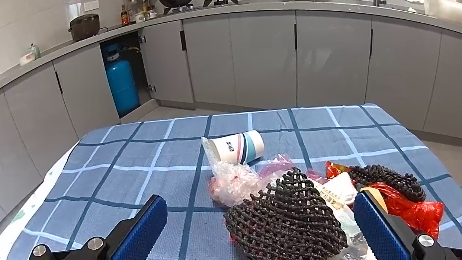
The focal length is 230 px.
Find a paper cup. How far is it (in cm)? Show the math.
Location: (238, 146)
Endpoints: (215, 154), (264, 143)
Size in pixels = √((264 − 215)² + (154 − 143)²) = 50 px
Actual size ≈ 9.2 cm
Distance = focal length × actual size / size in pixels = 230 × 9.2 / 50 = 42.3 cm
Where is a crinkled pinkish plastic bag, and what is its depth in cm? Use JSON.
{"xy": [235, 183], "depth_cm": 31.4}
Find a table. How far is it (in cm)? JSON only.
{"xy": [119, 176], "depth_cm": 41.2}
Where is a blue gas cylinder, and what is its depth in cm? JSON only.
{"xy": [123, 83], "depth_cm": 164.7}
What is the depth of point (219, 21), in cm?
135.2
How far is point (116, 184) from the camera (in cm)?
39.2
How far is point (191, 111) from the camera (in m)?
1.808
